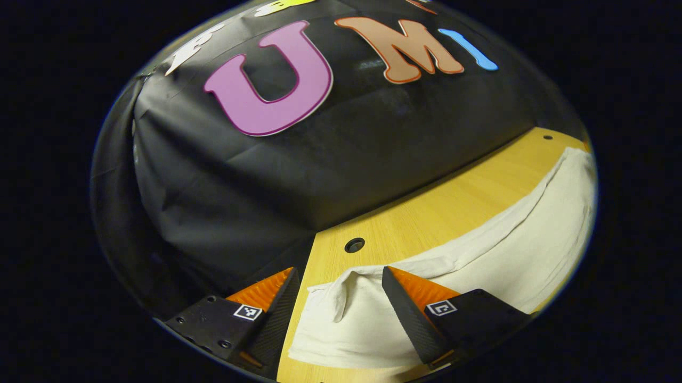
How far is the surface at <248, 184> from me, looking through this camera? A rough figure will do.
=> roughly 39 cm
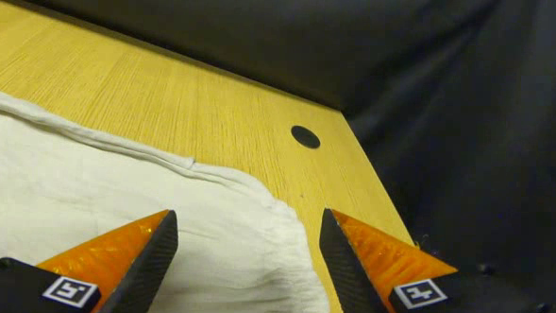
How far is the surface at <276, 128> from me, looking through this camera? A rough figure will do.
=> roughly 46 cm
